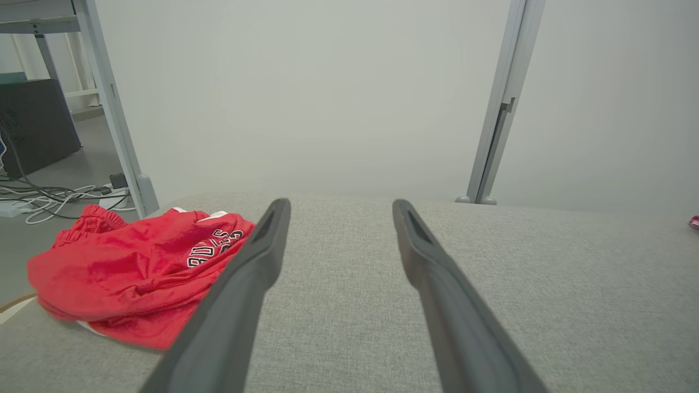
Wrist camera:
Q1. Depth to pixel 189,117, please.
1) 53.1 inches
2) 28.3 inches
A1. 2

Q2. Determine the distance from pixel 616,33 to pixel 189,117.
1) 40.6 inches
2) 23.5 inches
A2. 1

Q3. I want to know how far pixel 201,161 is from the camera.
1) 30.5 inches
2) 46.1 inches
3) 13.4 inches
4) 20.2 inches
A3. 1

Q4. Measure how far pixel 193,203 and pixel 201,161 are from each other.
1) 4.3 inches
2) 8.1 inches
3) 15.5 inches
4) 29.4 inches
A4. 3

Q5. Need depth of pixel 596,372 from the camera.
1) 11.7 inches
2) 7.4 inches
A5. 2

Q6. Camera-to-pixel 270,368 range?
1) 7.6 inches
2) 3.9 inches
3) 14.9 inches
4) 2.0 inches
A6. 1

Q7. is pixel 630,296 behind pixel 193,203 depth-wise
1) No
2) Yes
A7. 1

